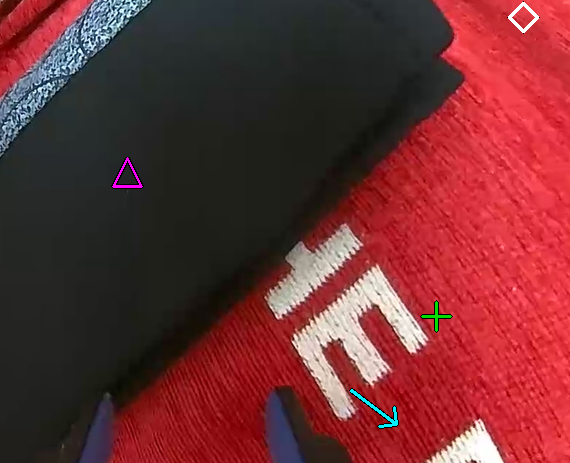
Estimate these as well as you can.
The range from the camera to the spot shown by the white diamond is 13 cm.
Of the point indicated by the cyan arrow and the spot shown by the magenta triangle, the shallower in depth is the point indicated by the cyan arrow.
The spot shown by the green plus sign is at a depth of 12 cm.
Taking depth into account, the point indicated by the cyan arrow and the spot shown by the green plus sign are 3 cm apart.
